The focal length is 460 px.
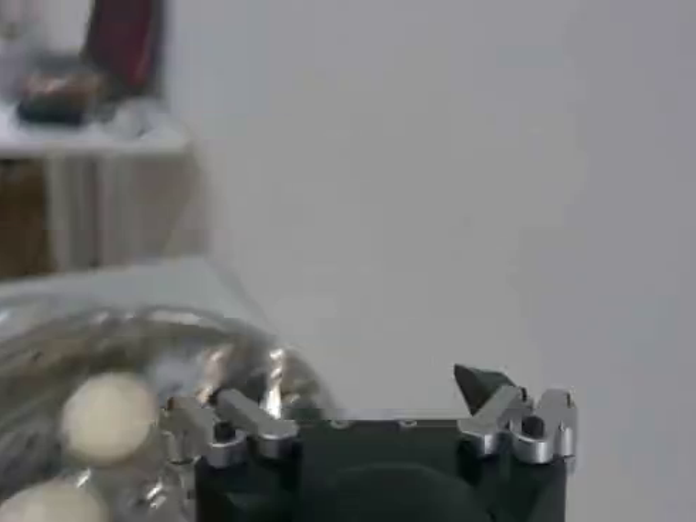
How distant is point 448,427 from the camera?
0.133 meters

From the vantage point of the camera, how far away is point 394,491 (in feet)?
0.349

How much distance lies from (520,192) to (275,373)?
26.0cm

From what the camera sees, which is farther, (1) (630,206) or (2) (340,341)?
(2) (340,341)

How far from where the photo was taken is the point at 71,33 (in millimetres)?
1146

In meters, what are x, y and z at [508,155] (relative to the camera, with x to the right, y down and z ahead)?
(0.136, -0.089, 0.395)

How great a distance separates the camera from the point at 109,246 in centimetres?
153.0

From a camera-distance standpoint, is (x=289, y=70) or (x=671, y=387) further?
(x=289, y=70)

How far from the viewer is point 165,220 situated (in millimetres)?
1078

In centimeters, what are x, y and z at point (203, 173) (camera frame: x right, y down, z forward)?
(-27.6, -16.6, 87.9)

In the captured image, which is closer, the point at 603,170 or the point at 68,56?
the point at 603,170

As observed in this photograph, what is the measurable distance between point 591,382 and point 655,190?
15.4 centimetres

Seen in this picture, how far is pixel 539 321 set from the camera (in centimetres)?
39.5

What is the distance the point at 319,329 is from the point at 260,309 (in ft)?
0.575

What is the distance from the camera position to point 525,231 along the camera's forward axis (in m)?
0.394

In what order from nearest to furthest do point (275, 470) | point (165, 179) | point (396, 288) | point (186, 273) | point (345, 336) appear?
point (275, 470) → point (396, 288) → point (345, 336) → point (186, 273) → point (165, 179)

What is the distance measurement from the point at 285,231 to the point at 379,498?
1.969 feet

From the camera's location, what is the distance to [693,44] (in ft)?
0.945

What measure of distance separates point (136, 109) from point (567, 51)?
2.739ft

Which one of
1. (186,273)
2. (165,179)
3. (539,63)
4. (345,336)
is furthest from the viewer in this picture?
(165,179)

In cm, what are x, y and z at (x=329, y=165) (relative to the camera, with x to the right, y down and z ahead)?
(-2.4, -12.0, 58.3)

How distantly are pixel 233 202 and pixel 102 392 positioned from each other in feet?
1.594

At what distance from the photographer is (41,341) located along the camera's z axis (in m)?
0.378
